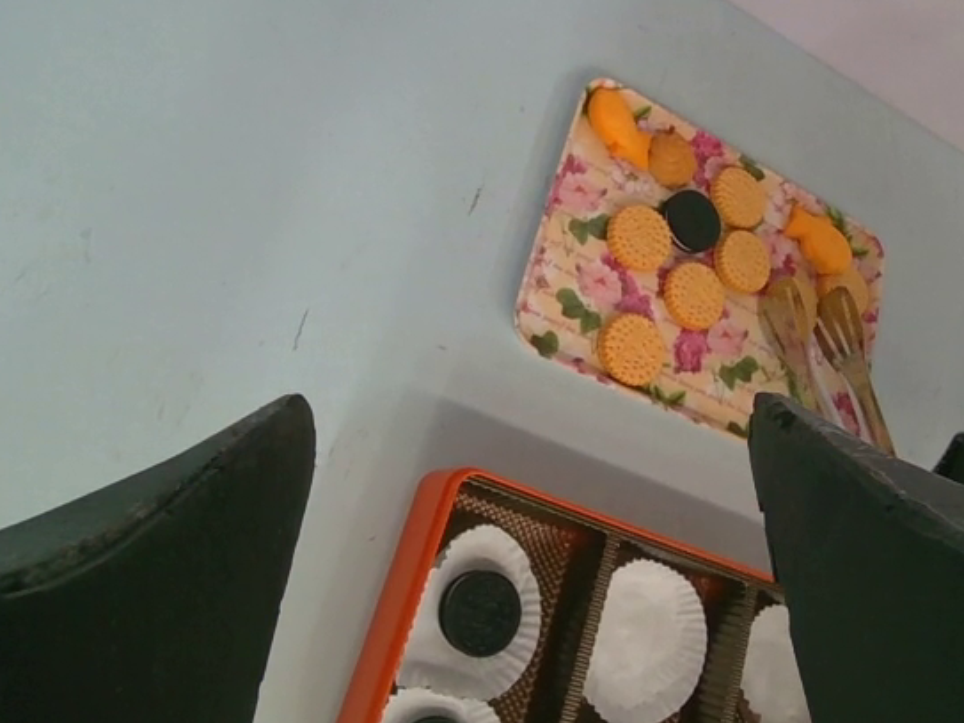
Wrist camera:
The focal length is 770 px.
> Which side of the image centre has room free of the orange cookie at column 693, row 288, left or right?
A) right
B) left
B
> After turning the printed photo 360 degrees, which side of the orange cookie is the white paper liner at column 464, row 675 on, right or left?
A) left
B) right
A
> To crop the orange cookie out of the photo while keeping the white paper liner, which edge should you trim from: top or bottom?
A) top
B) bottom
A
